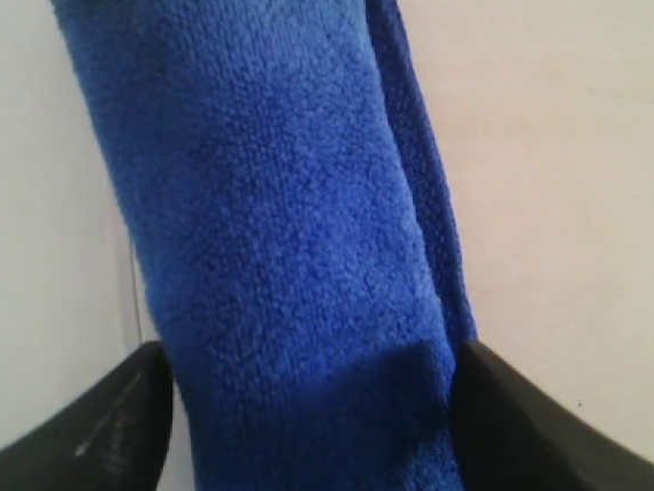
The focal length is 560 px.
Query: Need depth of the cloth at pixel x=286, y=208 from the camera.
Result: 10.6 cm.
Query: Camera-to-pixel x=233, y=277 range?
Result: 10.2 cm.
